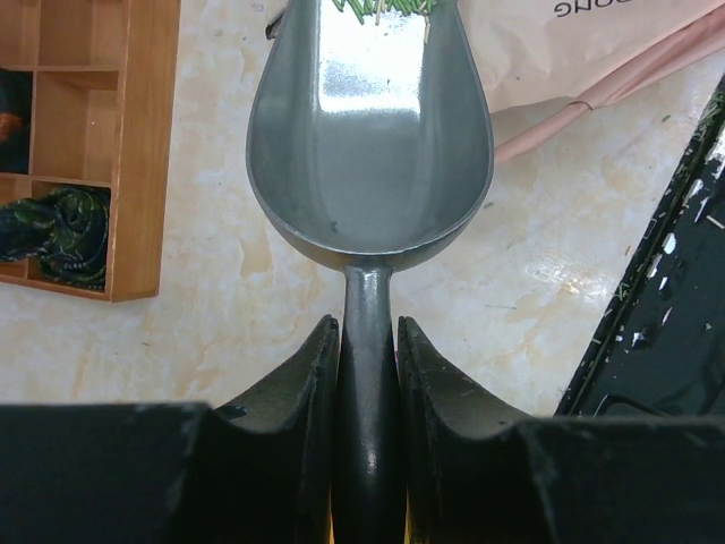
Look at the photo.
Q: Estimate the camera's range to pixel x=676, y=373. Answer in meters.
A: I'd estimate 0.264 m.
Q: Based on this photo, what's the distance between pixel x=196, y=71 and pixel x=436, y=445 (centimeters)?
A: About 37.1 cm.
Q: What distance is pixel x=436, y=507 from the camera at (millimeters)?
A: About 69 mm.
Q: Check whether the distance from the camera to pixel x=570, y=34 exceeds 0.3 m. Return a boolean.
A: False
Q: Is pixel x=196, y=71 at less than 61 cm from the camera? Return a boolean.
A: True
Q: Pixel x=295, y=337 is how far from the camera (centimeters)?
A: About 34.1 cm.
